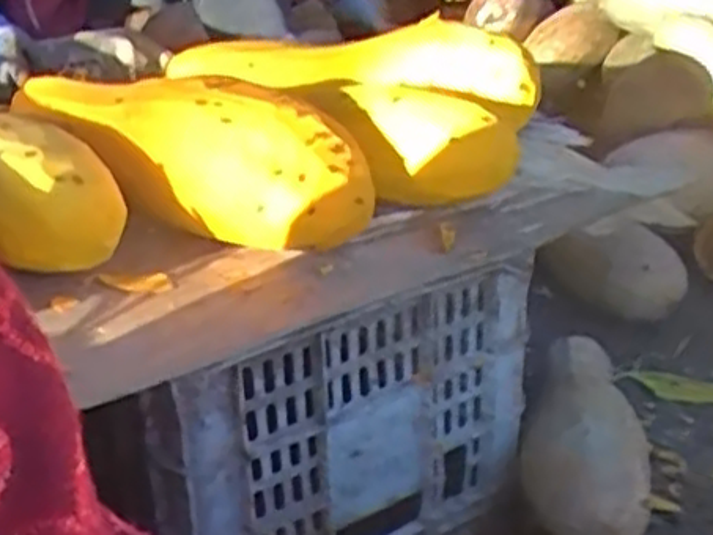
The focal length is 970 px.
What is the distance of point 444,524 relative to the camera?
84.1 cm

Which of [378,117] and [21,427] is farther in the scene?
[378,117]

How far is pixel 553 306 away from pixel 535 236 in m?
0.422

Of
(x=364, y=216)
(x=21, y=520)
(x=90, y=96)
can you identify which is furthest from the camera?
(x=90, y=96)

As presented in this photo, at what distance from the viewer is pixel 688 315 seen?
1.038 metres

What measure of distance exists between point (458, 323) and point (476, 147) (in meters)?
0.144

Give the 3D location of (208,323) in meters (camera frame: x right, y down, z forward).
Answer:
(-0.103, 0.039, 0.673)

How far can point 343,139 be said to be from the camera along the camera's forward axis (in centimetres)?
74.6

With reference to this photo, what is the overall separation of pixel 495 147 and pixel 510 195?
4.5 centimetres

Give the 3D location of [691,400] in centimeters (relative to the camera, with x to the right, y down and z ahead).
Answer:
(33.8, 13.4, 98.1)

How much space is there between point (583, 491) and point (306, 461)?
0.239 m

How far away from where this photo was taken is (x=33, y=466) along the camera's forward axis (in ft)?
0.588

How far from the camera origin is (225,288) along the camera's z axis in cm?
71.3

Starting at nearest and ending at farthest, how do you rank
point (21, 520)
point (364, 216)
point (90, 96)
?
point (21, 520) → point (364, 216) → point (90, 96)

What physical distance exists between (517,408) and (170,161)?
363 millimetres

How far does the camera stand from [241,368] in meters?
0.670

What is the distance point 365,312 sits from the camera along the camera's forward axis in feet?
2.286

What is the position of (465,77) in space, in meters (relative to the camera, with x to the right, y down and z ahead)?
(0.099, -0.172, 0.879)

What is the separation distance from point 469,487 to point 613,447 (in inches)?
5.02

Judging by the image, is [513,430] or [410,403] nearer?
[410,403]

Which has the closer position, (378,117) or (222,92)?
(222,92)

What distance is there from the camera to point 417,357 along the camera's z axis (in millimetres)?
751

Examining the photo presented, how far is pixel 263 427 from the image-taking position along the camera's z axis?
702mm
